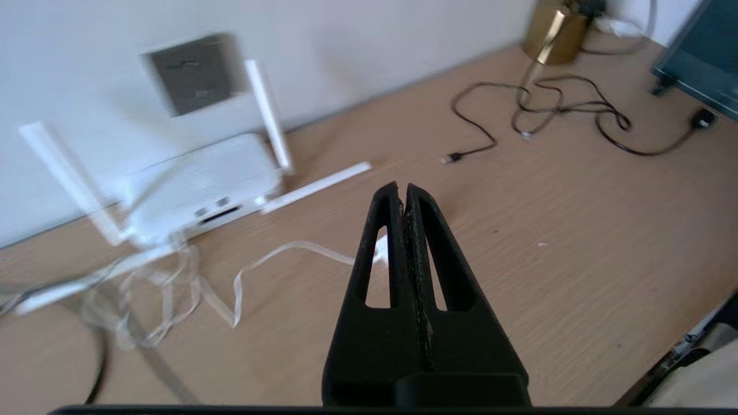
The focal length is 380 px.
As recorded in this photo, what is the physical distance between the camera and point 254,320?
441 millimetres

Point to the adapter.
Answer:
[380, 248]

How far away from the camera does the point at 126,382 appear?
403 millimetres

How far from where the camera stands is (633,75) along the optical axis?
732 mm

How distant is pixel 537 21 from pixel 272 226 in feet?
2.056

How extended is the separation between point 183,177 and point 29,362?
0.264 meters

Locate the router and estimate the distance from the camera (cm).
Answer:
[196, 178], 51.9 cm

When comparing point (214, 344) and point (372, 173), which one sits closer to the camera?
point (214, 344)

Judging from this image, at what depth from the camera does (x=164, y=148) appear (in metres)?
0.523

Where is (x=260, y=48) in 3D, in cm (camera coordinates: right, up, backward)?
(-13.8, 21.1, -49.9)

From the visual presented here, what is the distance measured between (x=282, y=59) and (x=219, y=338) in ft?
1.213

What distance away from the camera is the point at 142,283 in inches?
18.23

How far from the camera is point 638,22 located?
2.663 ft

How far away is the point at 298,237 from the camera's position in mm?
503

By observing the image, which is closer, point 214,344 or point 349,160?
point 214,344

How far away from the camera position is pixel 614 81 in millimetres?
718

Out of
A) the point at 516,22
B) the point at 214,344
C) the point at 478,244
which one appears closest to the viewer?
the point at 214,344

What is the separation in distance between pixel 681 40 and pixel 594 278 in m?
0.522

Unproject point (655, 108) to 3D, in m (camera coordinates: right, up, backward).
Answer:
(0.524, 0.182, -0.677)
